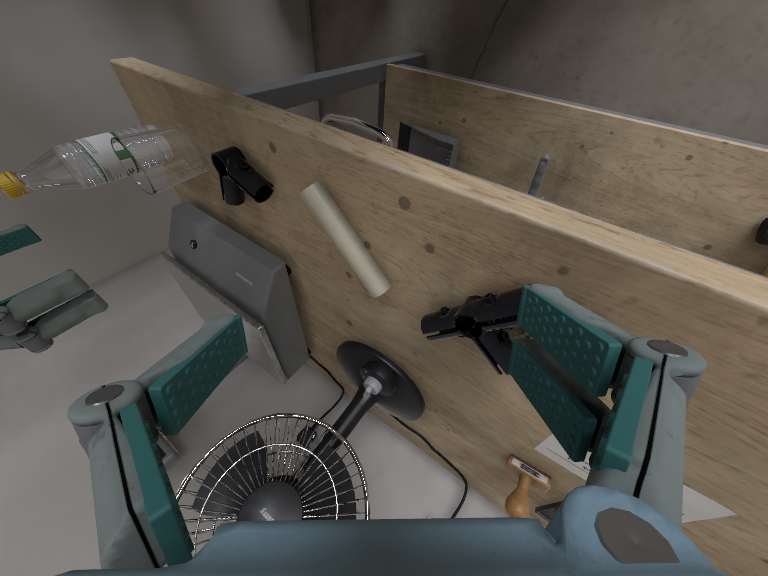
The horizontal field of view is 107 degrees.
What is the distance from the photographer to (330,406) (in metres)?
0.751

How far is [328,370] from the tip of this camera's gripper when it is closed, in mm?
659

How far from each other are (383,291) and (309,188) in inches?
5.75

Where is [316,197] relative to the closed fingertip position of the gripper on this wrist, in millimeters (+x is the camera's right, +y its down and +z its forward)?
(-74, -121, 192)

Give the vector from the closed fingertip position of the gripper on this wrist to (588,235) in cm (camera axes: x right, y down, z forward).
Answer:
(15.1, -5.8, 8.1)

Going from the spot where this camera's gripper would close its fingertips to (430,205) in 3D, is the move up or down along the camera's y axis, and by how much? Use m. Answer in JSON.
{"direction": "up", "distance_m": 0.096}

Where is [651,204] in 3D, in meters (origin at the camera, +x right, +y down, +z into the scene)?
(0.639, -0.199, 0.685)

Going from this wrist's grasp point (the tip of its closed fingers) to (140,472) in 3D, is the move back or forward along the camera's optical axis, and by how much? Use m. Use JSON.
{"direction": "back", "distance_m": 0.072}

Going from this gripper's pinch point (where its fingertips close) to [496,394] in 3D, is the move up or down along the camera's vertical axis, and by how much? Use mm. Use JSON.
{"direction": "down", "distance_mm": 122}

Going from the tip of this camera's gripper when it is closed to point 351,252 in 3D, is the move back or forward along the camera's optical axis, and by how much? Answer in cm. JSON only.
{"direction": "forward", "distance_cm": 21.1}

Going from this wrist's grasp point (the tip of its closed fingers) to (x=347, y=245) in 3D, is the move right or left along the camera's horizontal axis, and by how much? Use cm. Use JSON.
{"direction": "left", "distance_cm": 4.1}

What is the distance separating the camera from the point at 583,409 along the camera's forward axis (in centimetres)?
9.0

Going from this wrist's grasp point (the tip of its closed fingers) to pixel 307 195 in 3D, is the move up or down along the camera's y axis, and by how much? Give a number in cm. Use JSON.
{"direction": "up", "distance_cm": 12.3}

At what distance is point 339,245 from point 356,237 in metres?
0.022

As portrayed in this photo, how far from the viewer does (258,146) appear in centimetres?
36.3

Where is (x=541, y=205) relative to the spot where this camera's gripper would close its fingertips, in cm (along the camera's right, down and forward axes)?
(13.1, -8.7, 10.6)

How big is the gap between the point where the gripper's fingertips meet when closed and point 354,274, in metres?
0.285

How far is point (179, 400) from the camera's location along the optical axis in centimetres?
8.8

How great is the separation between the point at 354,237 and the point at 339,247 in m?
0.022

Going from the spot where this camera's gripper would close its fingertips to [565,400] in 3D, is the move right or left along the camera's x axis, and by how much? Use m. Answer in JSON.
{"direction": "right", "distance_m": 0.062}
